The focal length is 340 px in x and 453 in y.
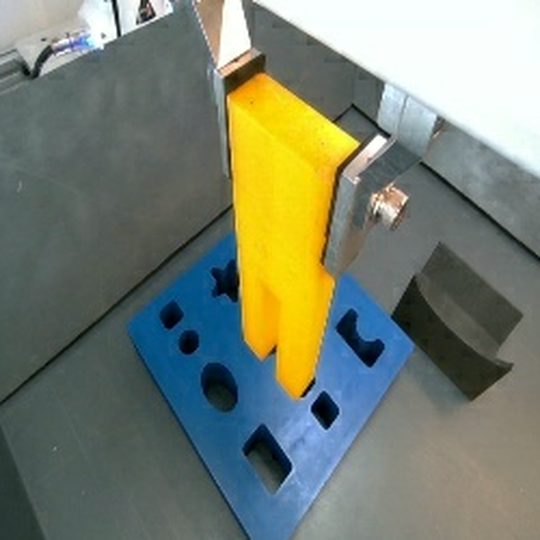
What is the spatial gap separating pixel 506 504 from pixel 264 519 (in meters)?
0.27

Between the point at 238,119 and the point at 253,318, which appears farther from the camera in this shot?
the point at 253,318

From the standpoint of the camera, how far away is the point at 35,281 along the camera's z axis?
355 mm

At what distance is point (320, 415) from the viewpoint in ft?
1.25

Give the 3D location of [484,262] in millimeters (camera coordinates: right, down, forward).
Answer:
(319, -8, 502)

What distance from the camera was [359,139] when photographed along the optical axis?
60.5cm

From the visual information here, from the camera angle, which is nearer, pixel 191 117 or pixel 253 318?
pixel 253 318

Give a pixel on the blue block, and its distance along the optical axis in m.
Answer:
(165, 359), 0.350 m

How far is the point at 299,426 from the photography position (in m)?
0.33

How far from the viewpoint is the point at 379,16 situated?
0.07m

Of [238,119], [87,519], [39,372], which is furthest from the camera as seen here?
[39,372]

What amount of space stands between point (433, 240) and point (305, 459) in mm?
334

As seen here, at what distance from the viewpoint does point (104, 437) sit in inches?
14.17

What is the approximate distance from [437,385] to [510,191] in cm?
26.2

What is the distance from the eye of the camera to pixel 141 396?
1.255 feet

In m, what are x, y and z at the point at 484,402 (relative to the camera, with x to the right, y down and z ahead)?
(0.259, 0.120, 0.406)

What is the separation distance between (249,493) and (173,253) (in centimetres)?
26.5

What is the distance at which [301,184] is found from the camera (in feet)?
0.41
